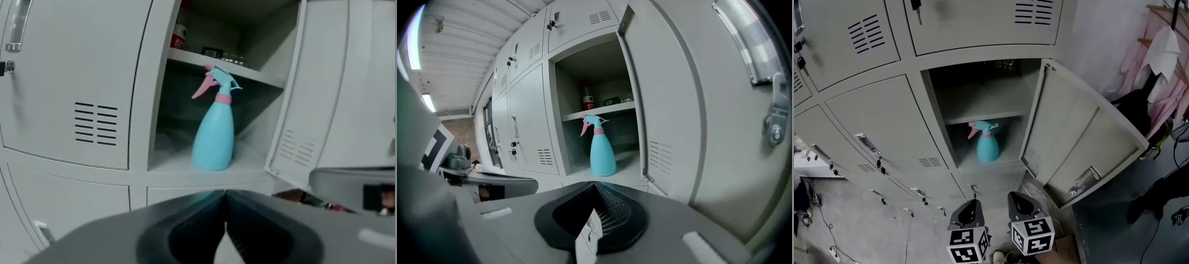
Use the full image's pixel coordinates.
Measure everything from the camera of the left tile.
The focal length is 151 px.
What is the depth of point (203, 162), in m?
0.278
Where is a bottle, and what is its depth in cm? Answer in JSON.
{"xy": [217, 124], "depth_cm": 28.0}
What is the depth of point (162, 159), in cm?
27.7
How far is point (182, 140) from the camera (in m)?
0.394
